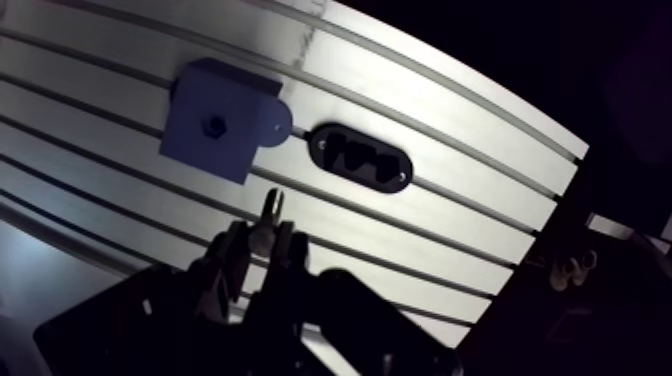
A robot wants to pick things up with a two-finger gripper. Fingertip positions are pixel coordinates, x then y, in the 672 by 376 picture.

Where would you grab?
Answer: [[352, 204], [379, 122]]

